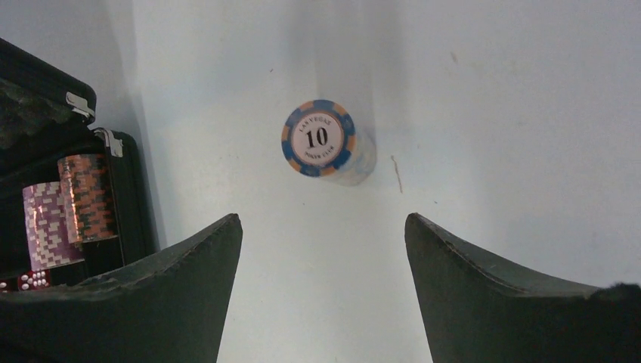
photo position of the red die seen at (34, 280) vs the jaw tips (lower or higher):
lower
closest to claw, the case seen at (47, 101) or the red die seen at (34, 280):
the case
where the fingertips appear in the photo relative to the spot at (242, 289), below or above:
above
